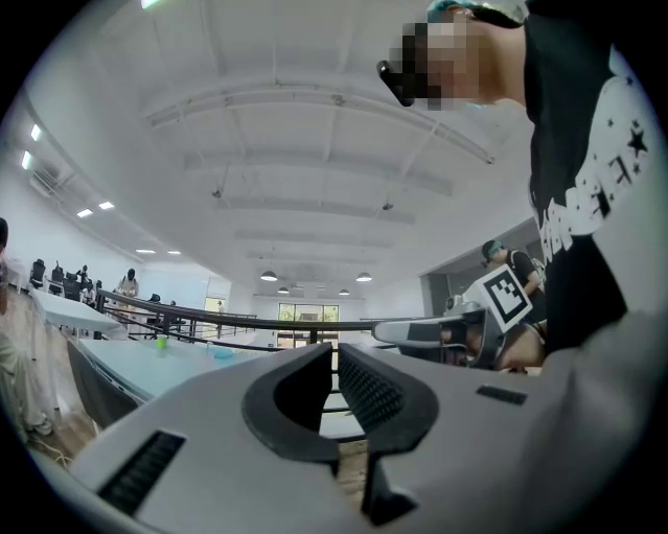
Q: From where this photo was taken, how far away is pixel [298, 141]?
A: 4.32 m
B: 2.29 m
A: B
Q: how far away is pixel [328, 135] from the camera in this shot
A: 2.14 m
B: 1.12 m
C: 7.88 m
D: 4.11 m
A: A
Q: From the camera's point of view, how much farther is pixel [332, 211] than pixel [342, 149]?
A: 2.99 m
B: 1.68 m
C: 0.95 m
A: B
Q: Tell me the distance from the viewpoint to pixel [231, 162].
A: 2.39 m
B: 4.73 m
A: A
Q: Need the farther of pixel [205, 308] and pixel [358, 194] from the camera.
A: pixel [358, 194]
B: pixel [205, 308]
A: B
